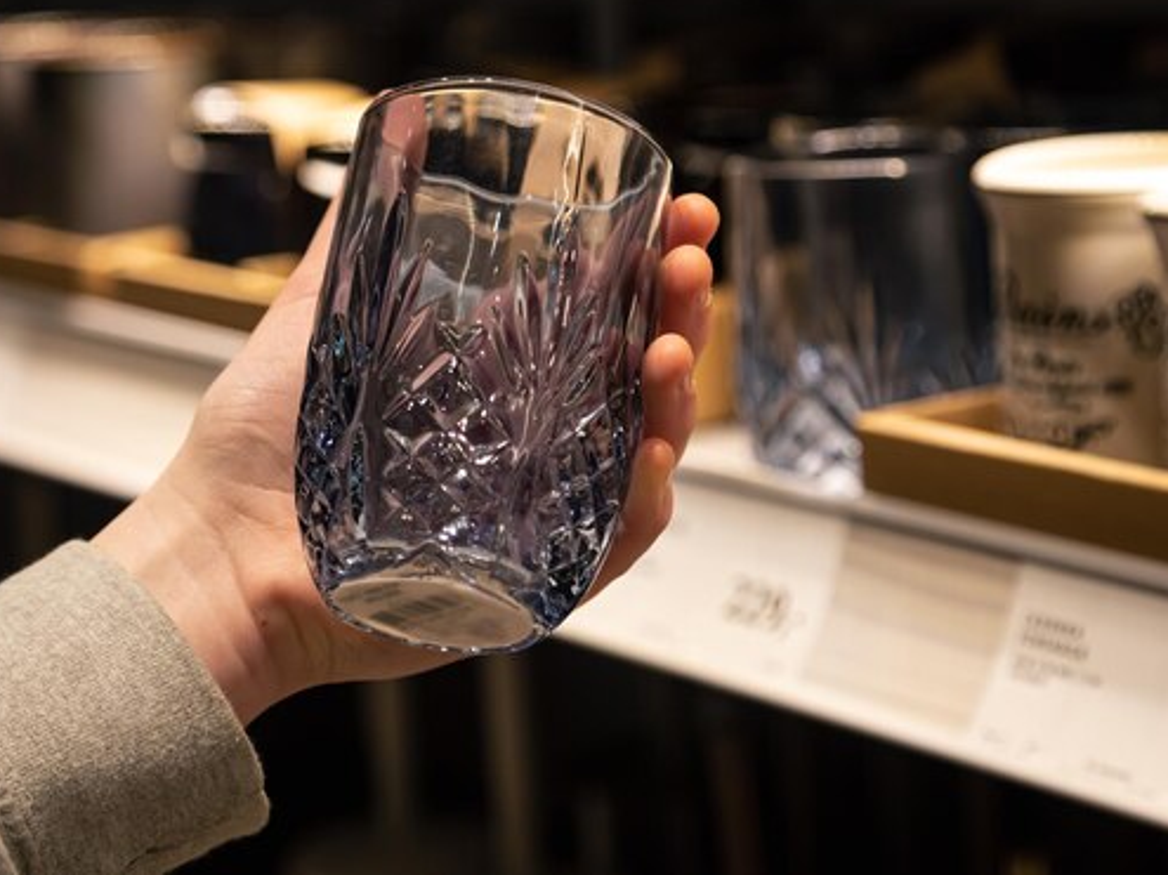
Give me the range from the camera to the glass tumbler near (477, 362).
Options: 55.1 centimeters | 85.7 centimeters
85.7 centimeters
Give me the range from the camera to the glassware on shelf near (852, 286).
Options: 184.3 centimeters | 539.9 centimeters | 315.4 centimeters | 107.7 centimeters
107.7 centimeters
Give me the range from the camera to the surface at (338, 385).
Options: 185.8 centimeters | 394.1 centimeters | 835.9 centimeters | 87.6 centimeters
87.6 centimeters
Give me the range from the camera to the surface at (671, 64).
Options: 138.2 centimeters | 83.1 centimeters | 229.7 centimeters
138.2 centimeters
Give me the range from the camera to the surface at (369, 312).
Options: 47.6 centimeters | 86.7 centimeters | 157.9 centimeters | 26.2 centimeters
86.7 centimeters
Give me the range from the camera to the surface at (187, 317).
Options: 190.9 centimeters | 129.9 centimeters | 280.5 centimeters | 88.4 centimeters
129.9 centimeters
